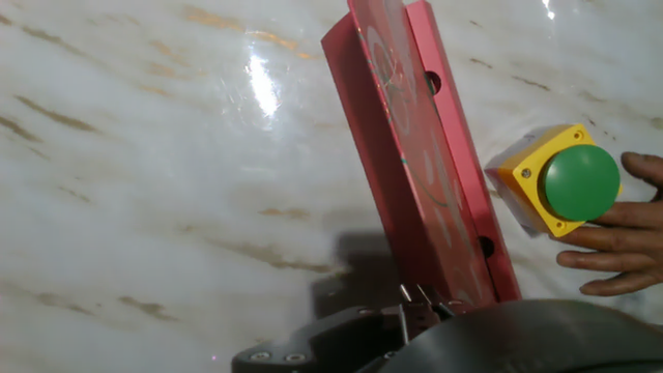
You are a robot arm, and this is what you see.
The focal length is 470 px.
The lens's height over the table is 17 in.
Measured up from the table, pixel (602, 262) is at 1 in.
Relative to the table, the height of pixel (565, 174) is 3 in.
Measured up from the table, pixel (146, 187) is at 0 in.
